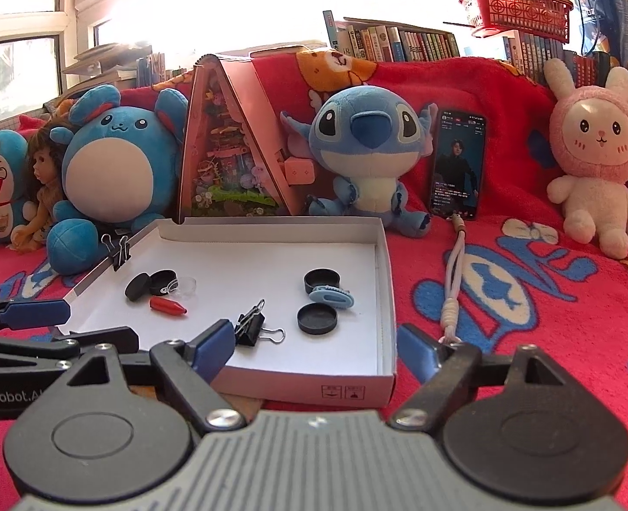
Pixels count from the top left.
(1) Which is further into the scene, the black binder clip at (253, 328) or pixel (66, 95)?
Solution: pixel (66, 95)
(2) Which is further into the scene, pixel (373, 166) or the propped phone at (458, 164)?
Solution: the propped phone at (458, 164)
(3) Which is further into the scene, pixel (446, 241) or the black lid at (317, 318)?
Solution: pixel (446, 241)
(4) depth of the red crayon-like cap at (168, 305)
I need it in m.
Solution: ~0.277 m
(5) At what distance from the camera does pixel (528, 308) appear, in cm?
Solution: ~25.7 cm
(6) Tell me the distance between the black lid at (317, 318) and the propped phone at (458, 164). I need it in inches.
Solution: ~13.0 in
